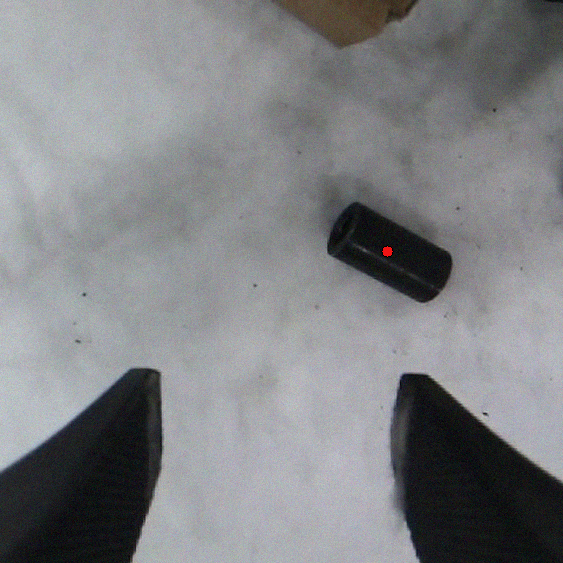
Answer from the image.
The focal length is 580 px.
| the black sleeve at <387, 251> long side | 3.6 cm. |
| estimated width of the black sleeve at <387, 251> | 1.7 cm. |
